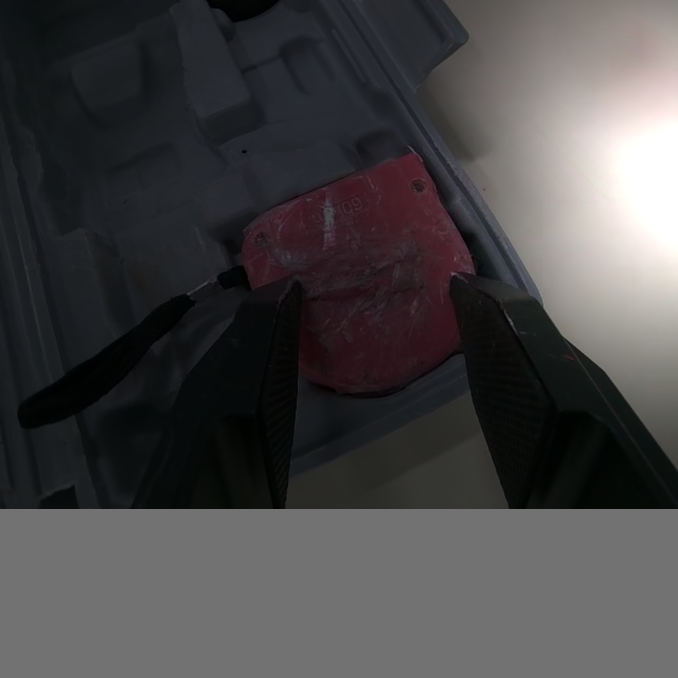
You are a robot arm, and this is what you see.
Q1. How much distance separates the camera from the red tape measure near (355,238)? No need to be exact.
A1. Approx. 109 mm

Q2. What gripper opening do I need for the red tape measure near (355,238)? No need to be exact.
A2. Approx. 47 mm

